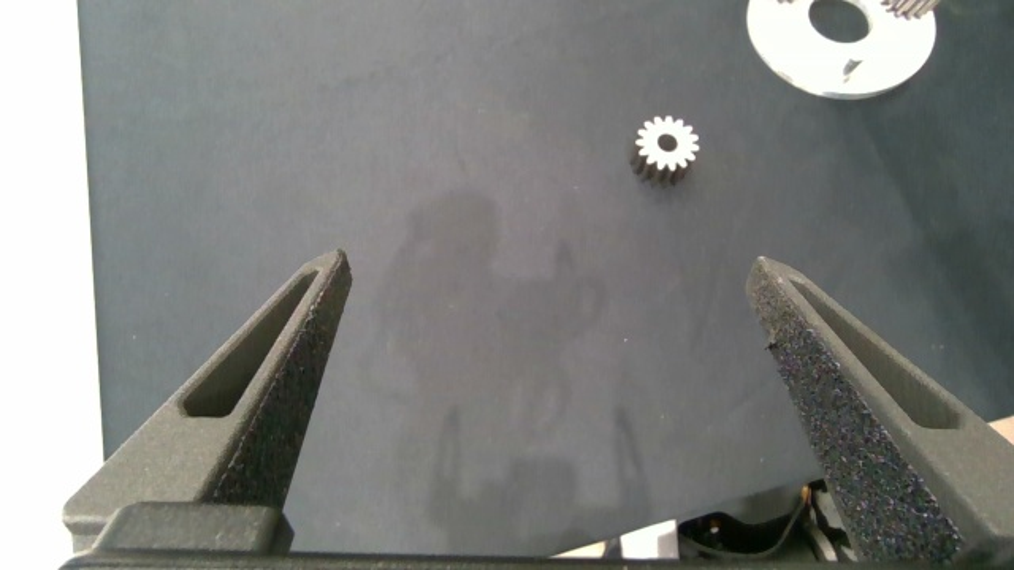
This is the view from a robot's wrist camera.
Prompt: How much jaw opening does the smaller gear located at (667, 148) require?
Response: 4.2 centimetres

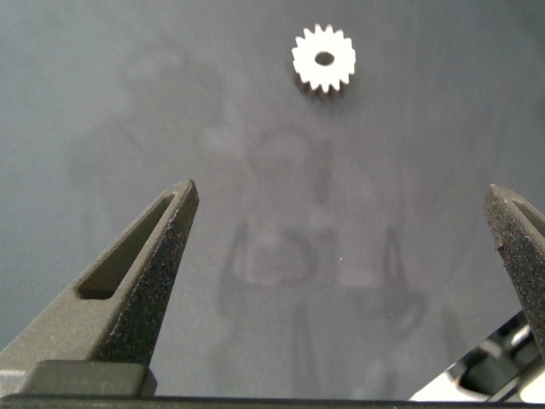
Prompt: How much jaw opening does the gear require?
Response: 4.1 centimetres

